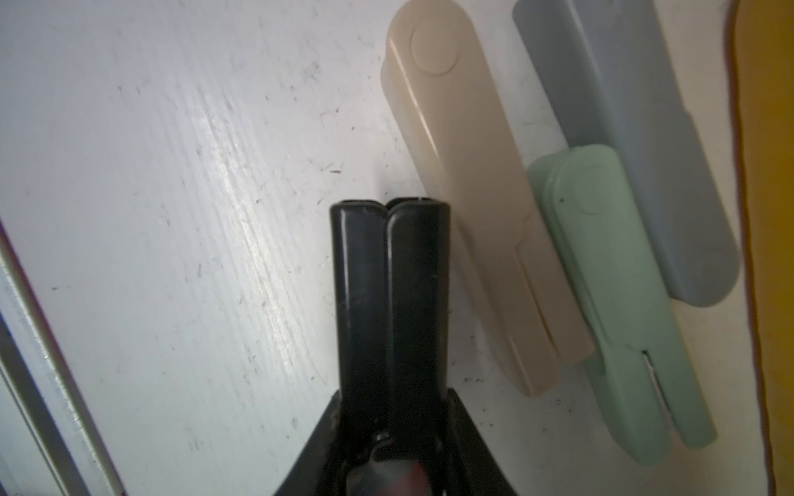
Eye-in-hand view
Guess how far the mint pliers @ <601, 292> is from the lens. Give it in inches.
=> Roughly 4.3 inches.
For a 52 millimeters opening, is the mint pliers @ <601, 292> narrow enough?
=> yes
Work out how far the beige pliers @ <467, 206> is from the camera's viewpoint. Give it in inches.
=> Around 3.8 inches.
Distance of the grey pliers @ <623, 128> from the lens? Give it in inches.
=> I'd say 4.0 inches.
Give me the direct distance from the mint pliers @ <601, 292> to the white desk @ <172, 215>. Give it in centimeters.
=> My estimate is 17.1 centimeters.
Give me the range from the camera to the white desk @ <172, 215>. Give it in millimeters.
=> That's 109 millimeters.
